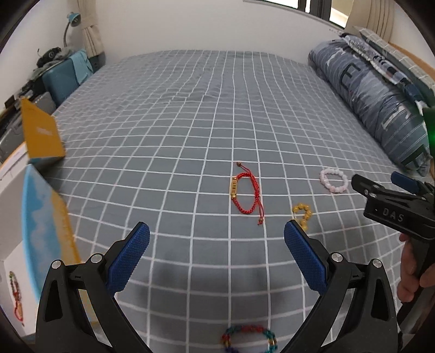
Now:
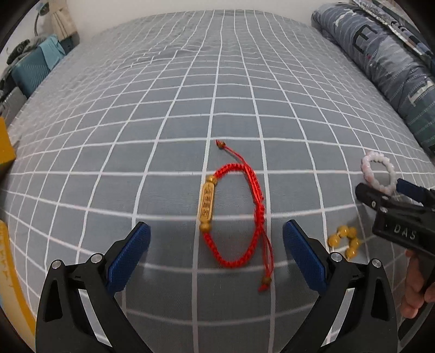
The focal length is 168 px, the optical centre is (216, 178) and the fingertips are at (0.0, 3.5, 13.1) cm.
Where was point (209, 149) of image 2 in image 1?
[232, 165]
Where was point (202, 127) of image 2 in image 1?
[228, 155]
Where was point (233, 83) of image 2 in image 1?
[244, 128]
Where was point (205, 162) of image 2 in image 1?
[231, 171]
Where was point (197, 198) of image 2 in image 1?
[229, 186]
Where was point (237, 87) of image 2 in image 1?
[246, 131]
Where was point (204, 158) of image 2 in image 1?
[231, 170]
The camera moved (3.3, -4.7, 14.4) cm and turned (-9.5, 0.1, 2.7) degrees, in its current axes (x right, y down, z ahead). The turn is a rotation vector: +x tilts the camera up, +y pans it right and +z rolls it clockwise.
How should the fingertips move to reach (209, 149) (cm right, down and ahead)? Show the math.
In image 1: (232, 165)
Lens distortion: small
Without the rotation = (232, 165) rotated by (9.5, -0.1, -2.7) degrees = (231, 136)
Shift in x = 231 - 209 = 22 px
Pixels from centre = 231 - 216 = 15 px
Depth = (focal length * move right - pixels from centre * move ahead) / shift = (168 * 3.3 - 15 * 14.4) / 22 = (554.4 - 216) / 22 = 338.4 / 22 = 15.4 cm
Right of the camera = (x - centre x) * depth / focal length = (209 - 216) * 15.4 / 168 = -0.6 cm
Down from the camera = (y - centre y) * depth / focal length = (149 - 178) * 15.4 / 168 = -2.7 cm
Offset = (right, down, depth) - fingertips = (-0.6, -2.7, 15.4) - (0.0, 3.5, 13.1) = (-0.6, -6.2, 2.3) cm
Between the fingers? no
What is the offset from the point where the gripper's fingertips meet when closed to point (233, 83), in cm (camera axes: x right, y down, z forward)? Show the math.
In image 1: (244, 128)
Lens distortion: too large to triangulate
Depth by eye ≈ 21.4 cm
Right of the camera ≈ 2.4 cm
Down from the camera ≈ -13.9 cm
Offset = (right, down, depth) - fingertips = (2.4, -13.9, 21.4) - (0.0, 3.5, 13.1) = (2.4, -17.4, 8.3) cm
Between the fingers? no
